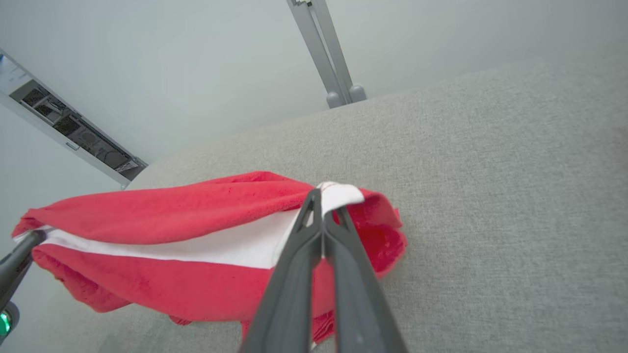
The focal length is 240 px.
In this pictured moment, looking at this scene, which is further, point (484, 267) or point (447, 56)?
point (447, 56)

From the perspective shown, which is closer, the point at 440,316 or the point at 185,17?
the point at 440,316

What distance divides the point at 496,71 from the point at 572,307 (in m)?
0.283

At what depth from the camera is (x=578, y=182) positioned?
18.1 centimetres

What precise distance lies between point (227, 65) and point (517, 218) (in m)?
0.730

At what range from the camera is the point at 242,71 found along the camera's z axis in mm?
692

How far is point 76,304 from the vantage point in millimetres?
352

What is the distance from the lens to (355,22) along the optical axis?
544mm

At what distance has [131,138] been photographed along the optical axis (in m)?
1.028

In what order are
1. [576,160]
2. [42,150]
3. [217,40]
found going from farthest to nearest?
1. [42,150]
2. [217,40]
3. [576,160]

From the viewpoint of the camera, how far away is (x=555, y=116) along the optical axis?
0.226m

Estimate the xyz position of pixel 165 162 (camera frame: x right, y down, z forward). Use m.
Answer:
(-0.337, -0.030, 0.547)

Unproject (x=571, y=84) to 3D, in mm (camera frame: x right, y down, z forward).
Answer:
(276, -98, 244)

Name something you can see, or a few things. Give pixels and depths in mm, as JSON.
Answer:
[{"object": "pale wall", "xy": [196, 48], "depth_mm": 661}]

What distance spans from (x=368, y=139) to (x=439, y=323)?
207 mm

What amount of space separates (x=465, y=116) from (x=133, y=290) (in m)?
0.351

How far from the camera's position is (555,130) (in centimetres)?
21.7

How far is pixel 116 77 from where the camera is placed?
2.575ft
